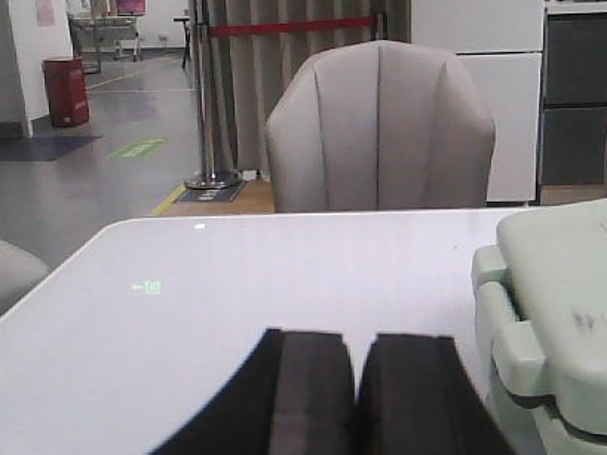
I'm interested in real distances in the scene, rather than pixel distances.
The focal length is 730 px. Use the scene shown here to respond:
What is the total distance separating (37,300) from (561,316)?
1.680ft

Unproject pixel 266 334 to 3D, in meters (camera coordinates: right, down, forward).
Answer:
(-0.006, 0.017, 0.118)

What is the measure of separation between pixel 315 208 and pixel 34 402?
1105mm

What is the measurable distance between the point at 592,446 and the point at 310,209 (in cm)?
126.9

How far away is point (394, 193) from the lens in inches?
64.04

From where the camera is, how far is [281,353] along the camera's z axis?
0.109 meters

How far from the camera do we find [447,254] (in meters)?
0.770

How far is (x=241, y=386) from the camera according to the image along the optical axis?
0.322 feet

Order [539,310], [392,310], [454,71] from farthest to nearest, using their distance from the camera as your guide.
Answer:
[454,71] > [392,310] > [539,310]

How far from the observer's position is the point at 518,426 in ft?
1.444

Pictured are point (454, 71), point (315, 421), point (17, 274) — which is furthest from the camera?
point (454, 71)

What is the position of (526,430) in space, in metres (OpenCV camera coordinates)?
(0.137, 0.125, 0.441)

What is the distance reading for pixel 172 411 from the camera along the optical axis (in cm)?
51.4

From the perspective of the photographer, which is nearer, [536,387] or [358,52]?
[536,387]

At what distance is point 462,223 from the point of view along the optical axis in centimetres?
86.8

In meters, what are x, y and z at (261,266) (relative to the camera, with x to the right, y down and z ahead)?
(-0.043, 0.040, 0.770)

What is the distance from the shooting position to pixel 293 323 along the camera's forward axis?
0.635m

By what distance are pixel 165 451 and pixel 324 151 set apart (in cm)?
154.6

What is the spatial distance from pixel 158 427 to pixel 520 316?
24.8cm

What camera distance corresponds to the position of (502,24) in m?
3.112

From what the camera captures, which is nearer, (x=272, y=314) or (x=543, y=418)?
(x=543, y=418)

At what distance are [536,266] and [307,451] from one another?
15.85 inches

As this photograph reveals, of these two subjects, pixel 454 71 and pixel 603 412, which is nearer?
pixel 603 412
